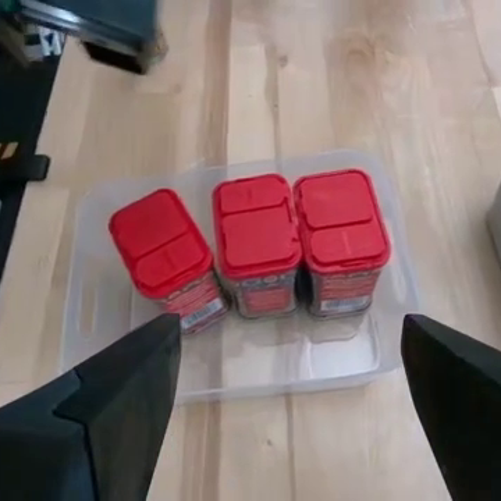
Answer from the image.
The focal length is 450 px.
The maximum extent of the red-lidded spice block located at (x=347, y=248) is roughly 92 mm.
The red lid located at (x=155, y=231) has a width of 47 mm.
The span of the red-lidded spice block located at (x=347, y=248) from edge to edge is 46 mm.
